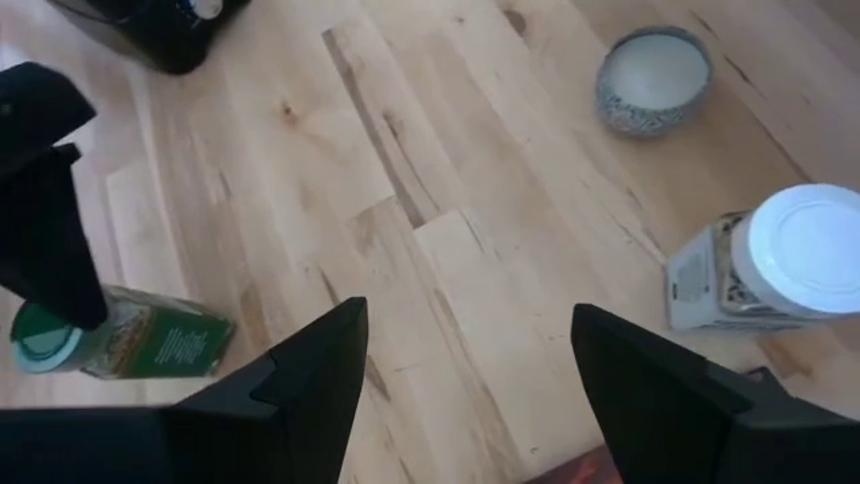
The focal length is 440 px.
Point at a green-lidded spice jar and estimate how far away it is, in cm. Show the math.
Pixel: (163, 338)
Edge pixels: (122, 288), (122, 378)
Span in the image = 378 - 288 = 90 px
Actual span ≈ 4.7 cm
Depth = focal length · actual span / span in the image = 440 · 4.7 / 90 = 23.0 cm
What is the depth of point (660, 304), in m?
0.245
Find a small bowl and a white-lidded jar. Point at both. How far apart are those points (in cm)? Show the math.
Small bowl: pixel (655, 74), depth ≈ 25.0 cm
White-lidded jar: pixel (796, 239), depth ≈ 14.4 cm
Difference in the image plane ≈ 9.7 cm
Depth difference = 25.0 - 14.4 = 10.6 cm
Straight-line distance = √(difference in the image plane² + depth difference²) = √(9.7² + 10.6²) = 14.4 cm
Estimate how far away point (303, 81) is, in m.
0.349
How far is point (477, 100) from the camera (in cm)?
30.8
